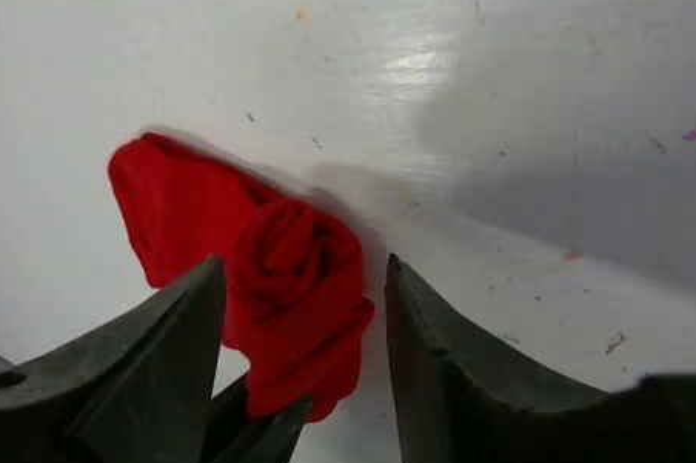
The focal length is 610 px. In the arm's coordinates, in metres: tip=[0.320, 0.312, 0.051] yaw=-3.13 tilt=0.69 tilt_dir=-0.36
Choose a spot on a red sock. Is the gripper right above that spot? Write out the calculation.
Red sock: pixel (301, 311)
Going straight down, the gripper lands at: (392, 196)
Gap right in the image ≈ -0.011 m
Gap up in the image ≈ -0.030 m
Image right, in the arm's axes = (cos(yaw), sin(yaw)) = (cos(-3.13), sin(-3.13)) = (-1.000, -0.012)
Image up, in the arm's axes = (-sin(yaw), cos(yaw)) = (0.012, -1.000)
Move = gap right * image right + gap up * image up = -0.011 * (-1.000, -0.012) + (-0.030) * (0.012, -1.000) = (0.011, 0.030) m
Goal = tip + move = (0.320, 0.312) + (0.011, 0.030) = (0.331, 0.342) m
Distance to move = sqrt(0.011^2 + 0.030^2) = 0.032 m
Lined up (within 0.02 m)? 0.032 >= 0.02, so no
